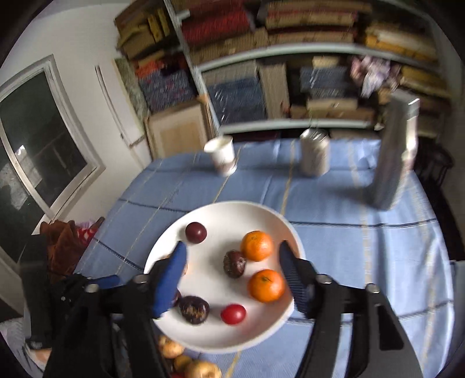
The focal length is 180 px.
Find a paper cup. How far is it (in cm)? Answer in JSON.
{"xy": [220, 149], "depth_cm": 41.1}
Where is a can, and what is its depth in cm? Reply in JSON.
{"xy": [314, 139], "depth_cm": 32.1}
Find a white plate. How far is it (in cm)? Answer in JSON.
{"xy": [226, 222], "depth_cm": 33.0}
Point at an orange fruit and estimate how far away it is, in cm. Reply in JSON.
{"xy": [265, 286], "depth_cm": 19.6}
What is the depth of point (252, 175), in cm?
43.4
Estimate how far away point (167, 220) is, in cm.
39.9
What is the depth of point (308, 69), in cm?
82.4
